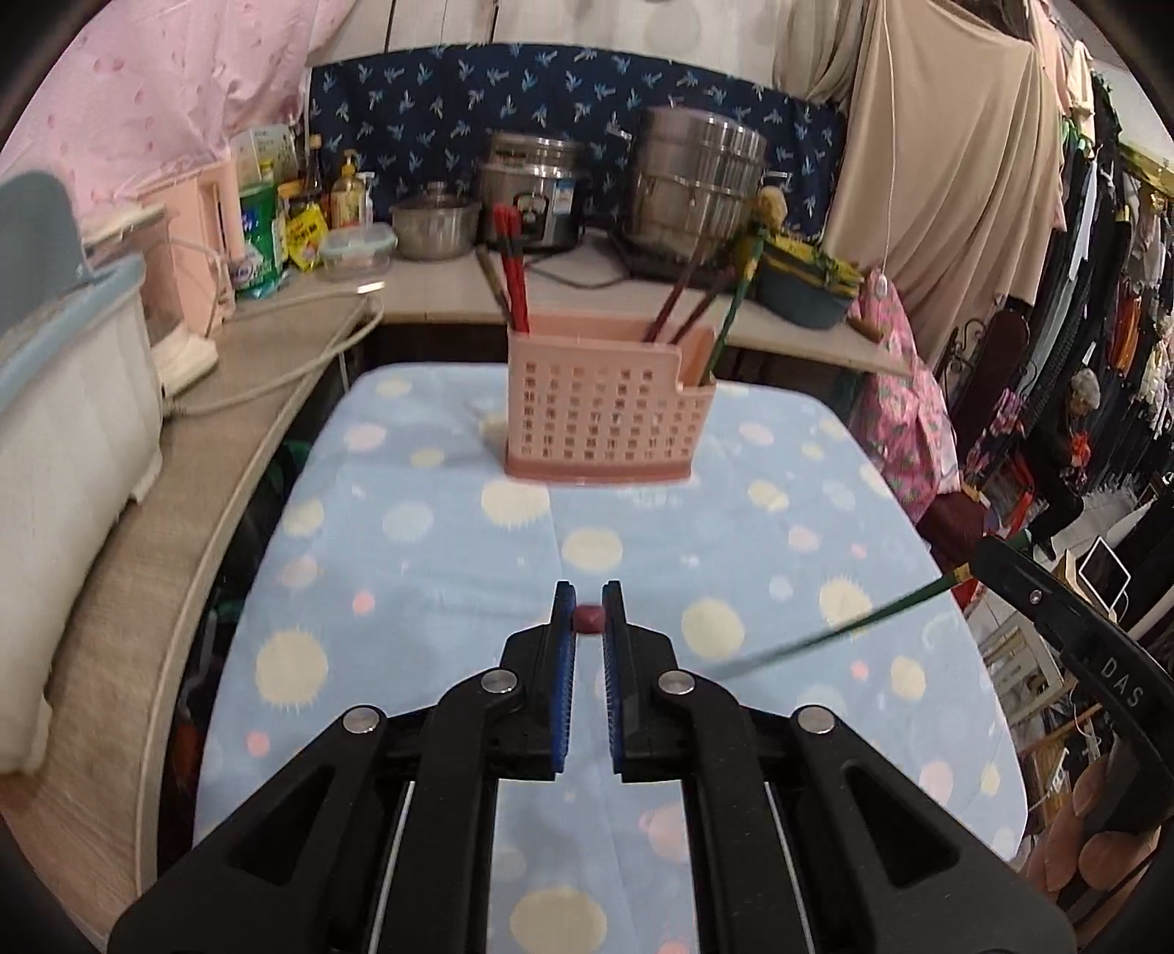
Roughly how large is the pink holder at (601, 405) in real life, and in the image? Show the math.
Real size ≈ 17.9 cm
Edge pixels: (507, 397), (711, 402)
Size in pixels = √((711 − 507)² + (402 − 397)²) = 204 px
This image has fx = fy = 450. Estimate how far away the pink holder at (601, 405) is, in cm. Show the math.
Distance = focal length × real size / size in pixels = 450 × 17.9 / 204 = 39.5 cm
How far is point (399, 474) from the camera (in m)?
0.401
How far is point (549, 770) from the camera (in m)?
0.063
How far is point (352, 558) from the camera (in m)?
0.325
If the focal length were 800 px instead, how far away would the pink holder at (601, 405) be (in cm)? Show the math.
Distance = focal length × real size / size in pixels = 800 × 17.9 / 204 = 70.2 cm
